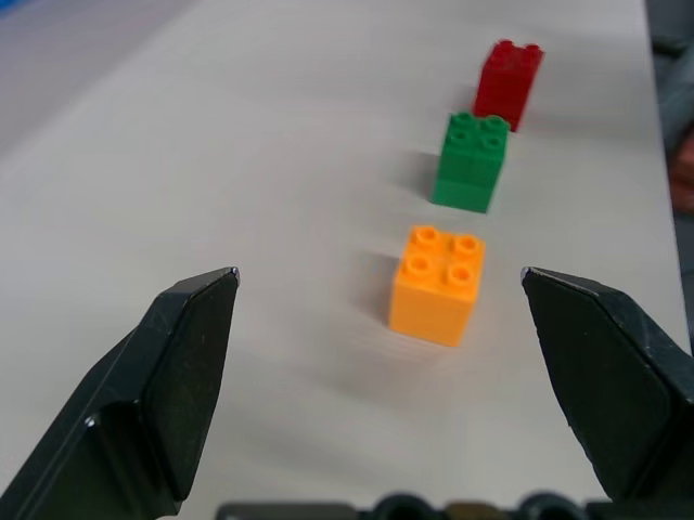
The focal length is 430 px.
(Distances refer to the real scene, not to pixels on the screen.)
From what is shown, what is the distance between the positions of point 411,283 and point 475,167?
7.9cm

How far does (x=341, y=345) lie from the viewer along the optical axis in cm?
18.1

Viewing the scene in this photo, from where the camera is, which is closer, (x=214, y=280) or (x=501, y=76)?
(x=214, y=280)

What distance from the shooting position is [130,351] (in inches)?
2.56

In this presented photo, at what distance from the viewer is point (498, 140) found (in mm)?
202

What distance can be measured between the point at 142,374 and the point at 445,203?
188 mm

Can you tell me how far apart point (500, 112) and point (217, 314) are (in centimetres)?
22.9

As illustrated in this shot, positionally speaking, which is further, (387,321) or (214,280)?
(387,321)

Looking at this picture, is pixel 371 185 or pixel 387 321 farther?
pixel 371 185

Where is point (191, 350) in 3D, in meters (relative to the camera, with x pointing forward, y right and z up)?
(0.073, -0.026, -0.015)

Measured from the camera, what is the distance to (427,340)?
7.14 inches

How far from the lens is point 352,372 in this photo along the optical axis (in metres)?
0.174

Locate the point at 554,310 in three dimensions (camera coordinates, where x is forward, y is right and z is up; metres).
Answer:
(0.090, 0.044, -0.010)

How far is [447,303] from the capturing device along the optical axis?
157 mm

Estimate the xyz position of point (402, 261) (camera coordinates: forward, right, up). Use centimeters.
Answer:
(16.2, 2.1, 0.0)

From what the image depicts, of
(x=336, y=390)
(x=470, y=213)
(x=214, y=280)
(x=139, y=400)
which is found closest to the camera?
(x=139, y=400)

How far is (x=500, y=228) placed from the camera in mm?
216

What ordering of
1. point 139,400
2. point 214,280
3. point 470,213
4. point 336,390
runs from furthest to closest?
1. point 470,213
2. point 336,390
3. point 214,280
4. point 139,400

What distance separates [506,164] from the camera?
24.2cm

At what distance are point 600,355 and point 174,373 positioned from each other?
7.1 cm

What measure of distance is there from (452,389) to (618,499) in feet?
0.333

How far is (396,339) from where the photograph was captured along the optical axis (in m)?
0.183
